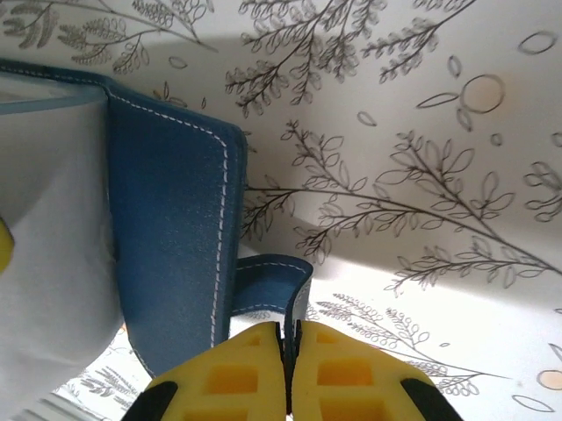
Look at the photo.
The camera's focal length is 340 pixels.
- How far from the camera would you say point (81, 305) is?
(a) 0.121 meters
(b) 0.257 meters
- a
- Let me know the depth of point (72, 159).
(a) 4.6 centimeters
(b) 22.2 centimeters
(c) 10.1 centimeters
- c
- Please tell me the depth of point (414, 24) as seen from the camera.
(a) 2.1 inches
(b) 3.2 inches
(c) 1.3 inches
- b
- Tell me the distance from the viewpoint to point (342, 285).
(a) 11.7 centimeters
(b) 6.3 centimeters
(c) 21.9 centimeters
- a
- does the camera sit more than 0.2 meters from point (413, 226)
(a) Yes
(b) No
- b
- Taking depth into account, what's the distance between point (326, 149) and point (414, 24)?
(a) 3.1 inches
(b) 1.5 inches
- b
